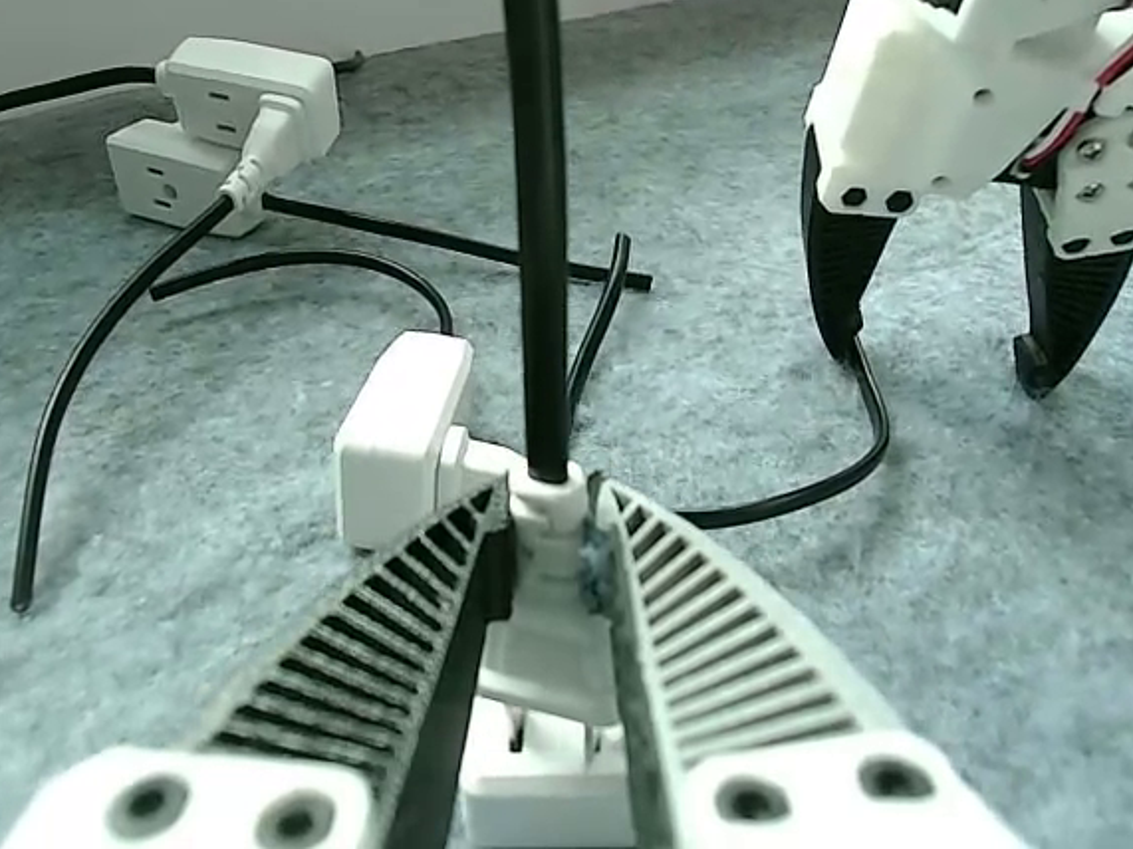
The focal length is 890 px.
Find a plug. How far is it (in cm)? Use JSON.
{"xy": [217, 80], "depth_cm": 27.5}
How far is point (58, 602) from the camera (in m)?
0.179
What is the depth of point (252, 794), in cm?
6.9
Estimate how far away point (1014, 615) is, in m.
0.186
